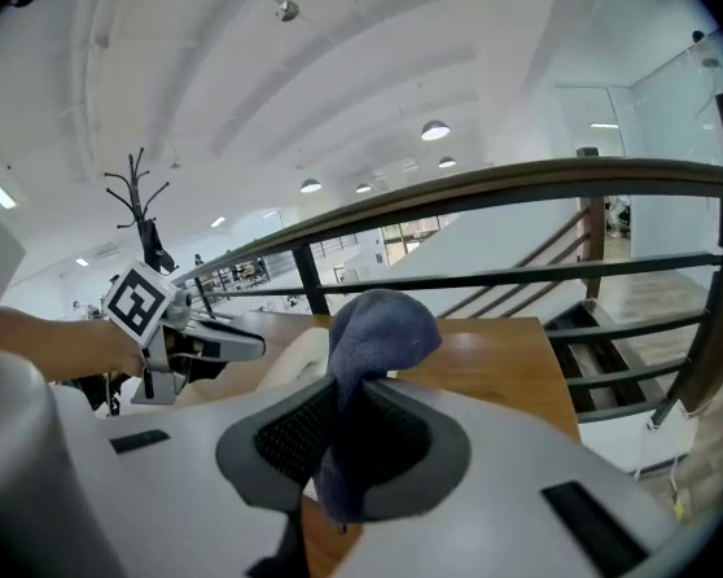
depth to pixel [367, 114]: 4.108 m
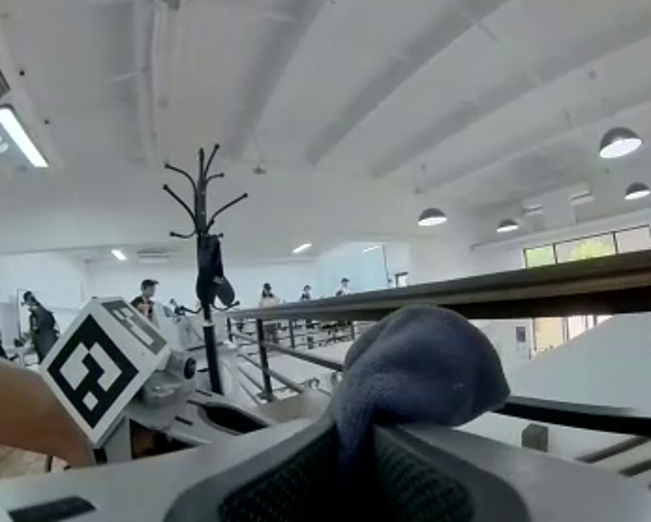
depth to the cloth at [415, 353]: 0.104 m
